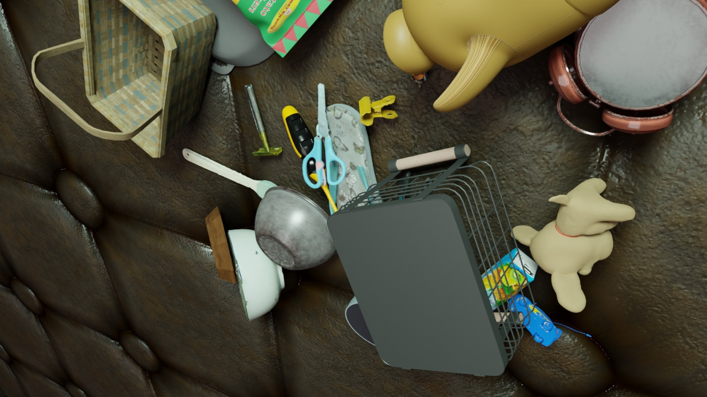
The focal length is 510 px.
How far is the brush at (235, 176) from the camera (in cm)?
82.6
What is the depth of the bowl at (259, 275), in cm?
84.3
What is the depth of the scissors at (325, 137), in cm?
65.3
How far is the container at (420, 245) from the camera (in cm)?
59.4
